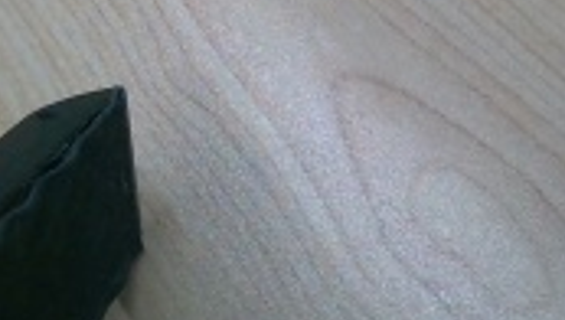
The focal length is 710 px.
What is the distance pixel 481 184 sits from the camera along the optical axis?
0.103m

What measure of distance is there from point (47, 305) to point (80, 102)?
24 mm

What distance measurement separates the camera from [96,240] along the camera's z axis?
0.080m

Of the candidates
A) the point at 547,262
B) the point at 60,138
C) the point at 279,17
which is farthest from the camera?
the point at 279,17

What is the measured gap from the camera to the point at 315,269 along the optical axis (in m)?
0.101

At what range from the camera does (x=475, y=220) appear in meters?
0.101

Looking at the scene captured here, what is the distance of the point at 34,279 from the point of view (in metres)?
0.069

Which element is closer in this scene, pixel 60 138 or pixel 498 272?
pixel 60 138

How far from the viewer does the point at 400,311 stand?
0.319 feet

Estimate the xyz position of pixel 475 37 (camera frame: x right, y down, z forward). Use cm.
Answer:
(3.1, -2.0, 11.2)

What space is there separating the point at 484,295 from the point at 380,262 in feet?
0.049

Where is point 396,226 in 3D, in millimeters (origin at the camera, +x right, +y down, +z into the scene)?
(16, 9, 102)

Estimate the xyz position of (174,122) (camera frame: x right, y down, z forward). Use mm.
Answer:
(-16, -6, 112)

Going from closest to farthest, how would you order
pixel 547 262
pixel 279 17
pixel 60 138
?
pixel 60 138 → pixel 547 262 → pixel 279 17

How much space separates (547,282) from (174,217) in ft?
0.174

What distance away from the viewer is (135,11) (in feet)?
0.391

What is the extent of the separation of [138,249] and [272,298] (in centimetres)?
2.0

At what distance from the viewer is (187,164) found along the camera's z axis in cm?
10.9

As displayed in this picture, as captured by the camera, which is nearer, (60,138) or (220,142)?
(60,138)

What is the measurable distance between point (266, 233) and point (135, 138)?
0.026m

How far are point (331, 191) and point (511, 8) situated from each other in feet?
0.142

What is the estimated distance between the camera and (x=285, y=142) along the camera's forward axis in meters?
0.109

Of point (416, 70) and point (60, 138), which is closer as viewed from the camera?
point (60, 138)
